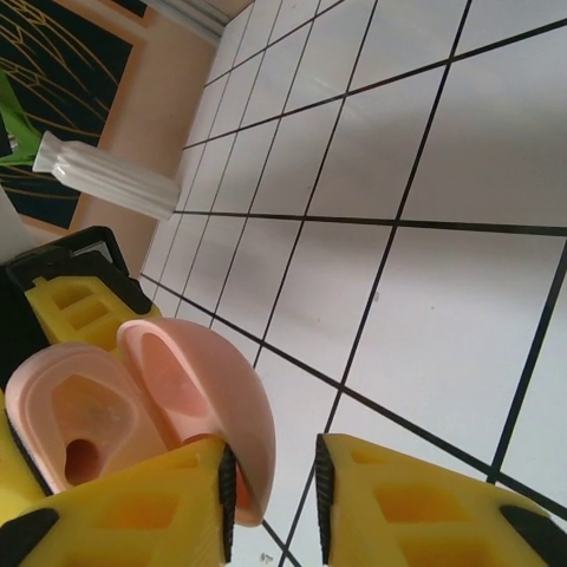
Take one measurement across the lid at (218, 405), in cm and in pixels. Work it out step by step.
True span: about 2.3 cm
Opposite edges: (171, 437), (259, 378)
Apparent span = sqrt((259 - 171)^2 + (437 - 378)^2) = 106 px
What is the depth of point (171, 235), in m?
0.631
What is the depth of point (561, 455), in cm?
16.4
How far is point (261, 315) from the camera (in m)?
0.369
